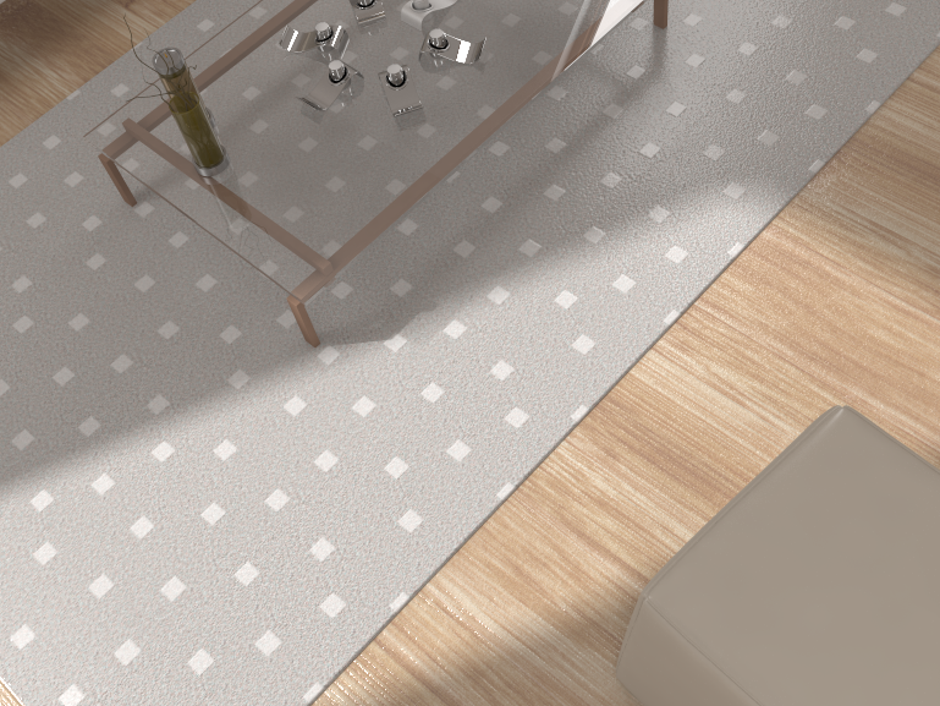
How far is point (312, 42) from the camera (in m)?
2.38
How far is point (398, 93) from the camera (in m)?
2.26
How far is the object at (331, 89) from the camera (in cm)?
232.2
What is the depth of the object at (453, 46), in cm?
233.8
